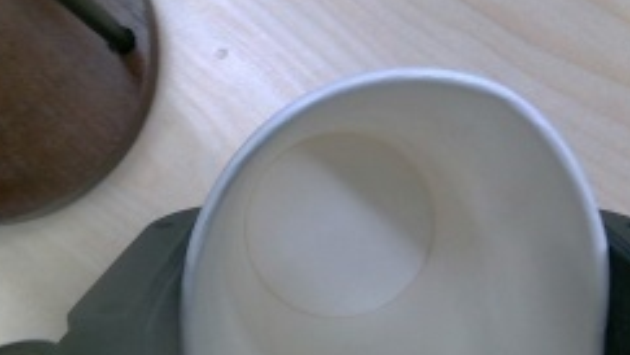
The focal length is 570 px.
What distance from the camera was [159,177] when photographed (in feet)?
0.591

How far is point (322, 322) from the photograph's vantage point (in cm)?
14.1

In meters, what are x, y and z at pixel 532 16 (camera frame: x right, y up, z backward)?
(0.071, 0.052, -0.183)

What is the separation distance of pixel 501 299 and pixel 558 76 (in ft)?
0.353

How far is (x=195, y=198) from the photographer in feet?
0.588

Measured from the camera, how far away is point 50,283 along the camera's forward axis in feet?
0.581

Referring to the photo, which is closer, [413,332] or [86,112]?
[413,332]

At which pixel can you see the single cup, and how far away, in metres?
(385, 299), 0.151 metres

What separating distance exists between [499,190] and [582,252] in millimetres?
19

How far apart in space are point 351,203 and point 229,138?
0.053 meters

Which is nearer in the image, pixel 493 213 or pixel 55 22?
pixel 493 213

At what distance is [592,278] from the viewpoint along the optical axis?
0.079 m

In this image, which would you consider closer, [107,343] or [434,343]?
[107,343]

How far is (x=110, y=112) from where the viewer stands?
171 mm

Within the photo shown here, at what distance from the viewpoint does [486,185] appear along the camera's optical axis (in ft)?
0.320

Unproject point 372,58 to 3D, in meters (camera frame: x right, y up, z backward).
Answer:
(0.019, 0.038, -0.183)

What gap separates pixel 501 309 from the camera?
0.099 metres

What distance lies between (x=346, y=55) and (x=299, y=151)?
51 mm
